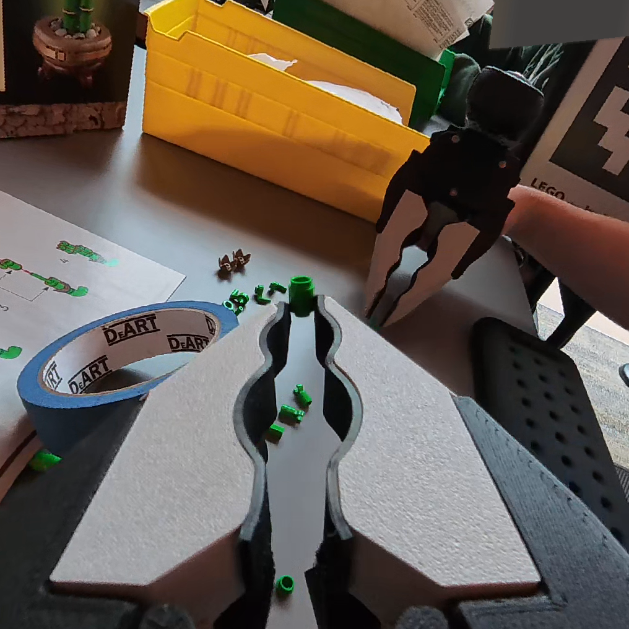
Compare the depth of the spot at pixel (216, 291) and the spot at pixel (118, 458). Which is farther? the spot at pixel (216, 291)
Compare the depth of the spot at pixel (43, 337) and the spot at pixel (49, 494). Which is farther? the spot at pixel (43, 337)
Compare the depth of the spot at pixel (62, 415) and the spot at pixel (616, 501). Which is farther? the spot at pixel (616, 501)
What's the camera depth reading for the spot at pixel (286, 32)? ~0.609 meters
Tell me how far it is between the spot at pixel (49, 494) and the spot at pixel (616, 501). ~0.344 meters
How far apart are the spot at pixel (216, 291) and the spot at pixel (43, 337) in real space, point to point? ~0.119 meters
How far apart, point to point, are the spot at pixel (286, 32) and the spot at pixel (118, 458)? ~0.633 meters
